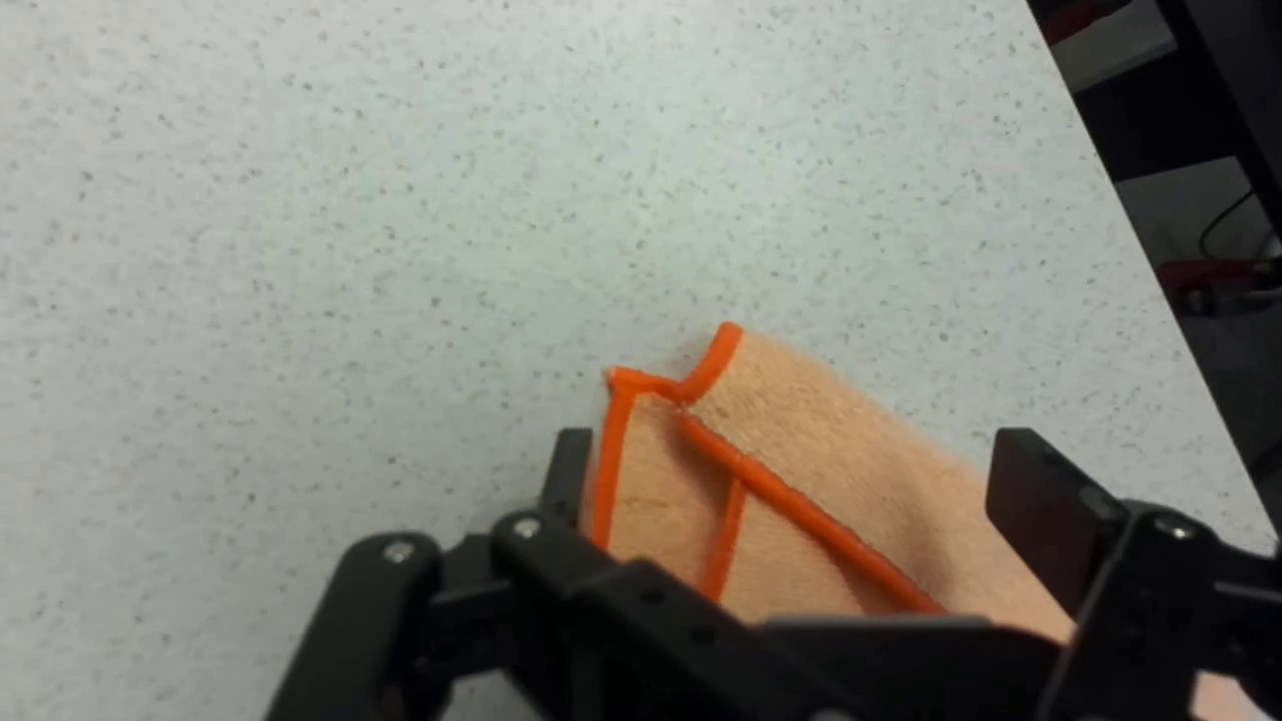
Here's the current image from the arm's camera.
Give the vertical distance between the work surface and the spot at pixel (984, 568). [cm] 2.1 cm
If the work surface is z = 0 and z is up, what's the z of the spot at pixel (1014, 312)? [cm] 0.0 cm
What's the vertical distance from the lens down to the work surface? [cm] 21.0 cm
